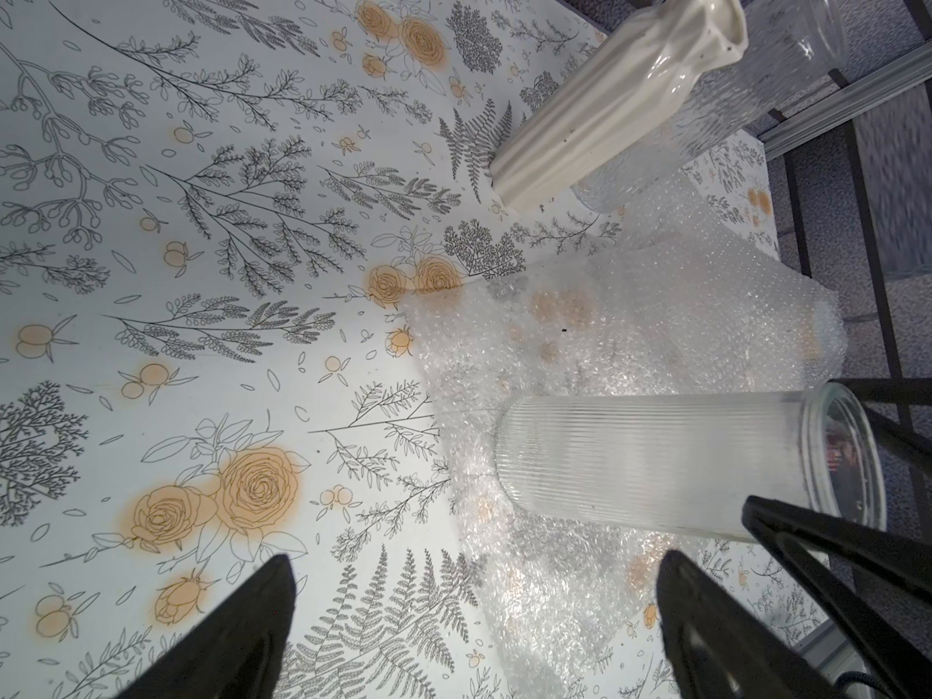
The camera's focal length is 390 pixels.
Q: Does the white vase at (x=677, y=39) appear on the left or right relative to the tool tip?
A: right
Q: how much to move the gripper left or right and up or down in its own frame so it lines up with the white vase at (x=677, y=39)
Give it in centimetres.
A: right 11.1; up 13.1
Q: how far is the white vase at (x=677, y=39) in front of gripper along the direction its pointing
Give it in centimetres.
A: 19.5
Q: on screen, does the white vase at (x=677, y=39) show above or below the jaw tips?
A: above
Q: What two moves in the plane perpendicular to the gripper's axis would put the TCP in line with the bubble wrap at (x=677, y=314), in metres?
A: right 0.241; down 0.086
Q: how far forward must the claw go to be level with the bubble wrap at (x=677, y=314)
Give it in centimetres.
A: 36.3
